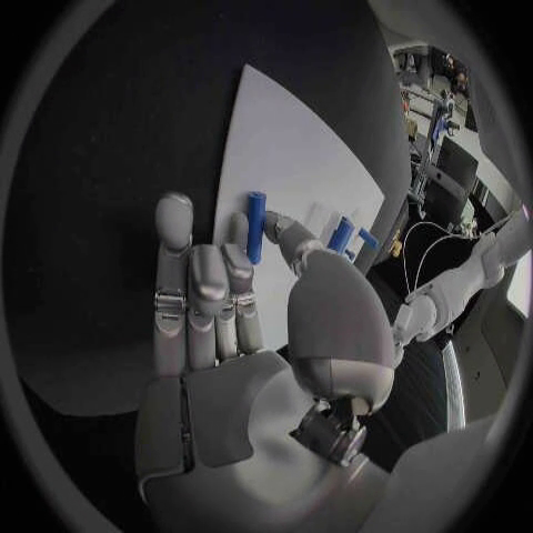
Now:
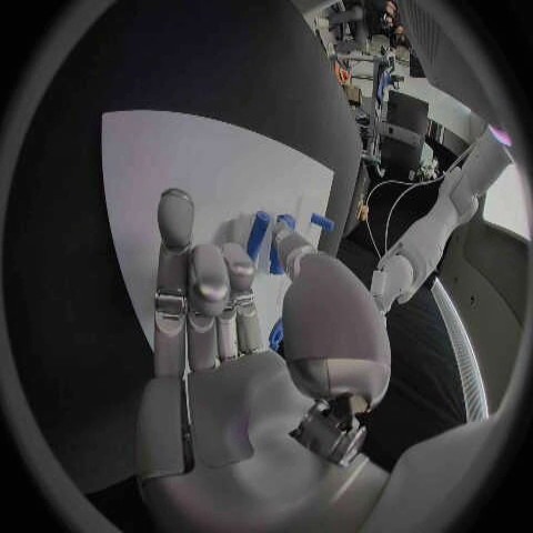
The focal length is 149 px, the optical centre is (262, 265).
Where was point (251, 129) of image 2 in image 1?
[336, 131]
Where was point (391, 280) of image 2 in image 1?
[415, 317]
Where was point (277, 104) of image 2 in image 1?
[357, 118]
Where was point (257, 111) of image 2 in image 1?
[343, 118]
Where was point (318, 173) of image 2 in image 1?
[372, 191]
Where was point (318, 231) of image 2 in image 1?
[361, 245]
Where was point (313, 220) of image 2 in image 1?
[360, 233]
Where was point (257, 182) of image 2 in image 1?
[330, 177]
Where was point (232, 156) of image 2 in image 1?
[320, 146]
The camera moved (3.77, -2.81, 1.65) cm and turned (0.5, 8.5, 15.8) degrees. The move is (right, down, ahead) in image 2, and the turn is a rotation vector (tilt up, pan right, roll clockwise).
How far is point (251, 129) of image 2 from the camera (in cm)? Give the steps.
In image 1: (336, 131)
Lens distortion: too large to triangulate
Depth ≈ 12.1 cm
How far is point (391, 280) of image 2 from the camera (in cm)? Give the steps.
In image 1: (415, 317)
Lens distortion: too large to triangulate
Depth ≈ 30.5 cm
